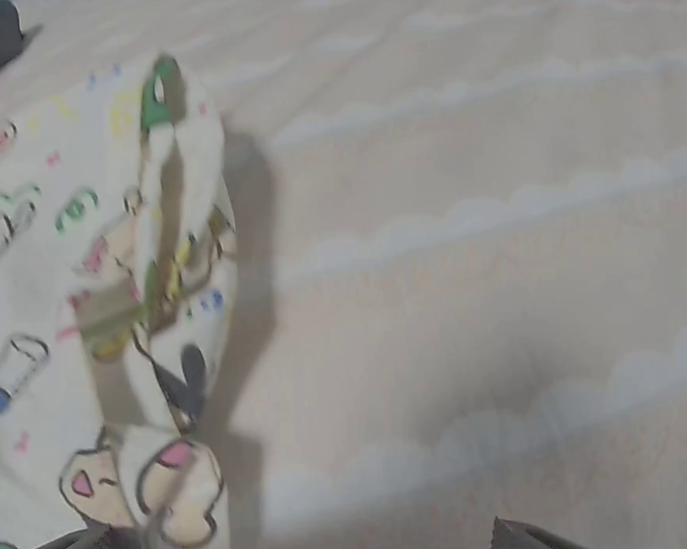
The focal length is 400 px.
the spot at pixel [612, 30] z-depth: 22.8 cm
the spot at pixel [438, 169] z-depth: 16.9 cm
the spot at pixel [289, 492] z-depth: 10.4 cm
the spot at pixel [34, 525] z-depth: 8.4 cm
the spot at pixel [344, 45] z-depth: 23.5 cm
